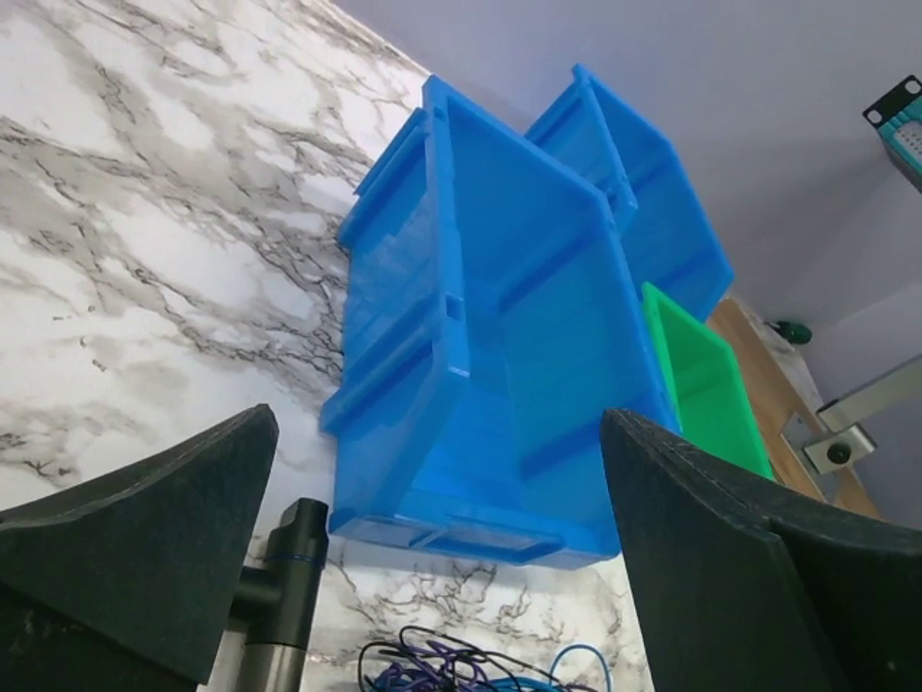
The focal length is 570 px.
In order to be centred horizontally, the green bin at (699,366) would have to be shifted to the left.
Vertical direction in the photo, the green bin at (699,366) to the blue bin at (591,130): up.
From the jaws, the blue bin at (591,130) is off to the right as seen in the photo.
